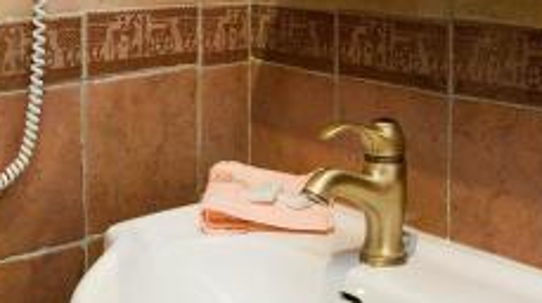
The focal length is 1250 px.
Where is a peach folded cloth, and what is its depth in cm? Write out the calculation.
Position in the image: (259, 202)
Edges: (204, 192), (330, 214)
Apparent size = √((330 - 204)² + (214 - 192)²) = 128 px
Real size ≈ 15.2 cm
Depth = focal length · real size / apparent size = 1250 · 15.2 / 128 = 148.4 cm
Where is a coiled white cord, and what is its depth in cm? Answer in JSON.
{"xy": [34, 46], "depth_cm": 149.0}
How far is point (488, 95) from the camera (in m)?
1.37
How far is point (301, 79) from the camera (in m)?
1.60
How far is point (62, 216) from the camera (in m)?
1.53
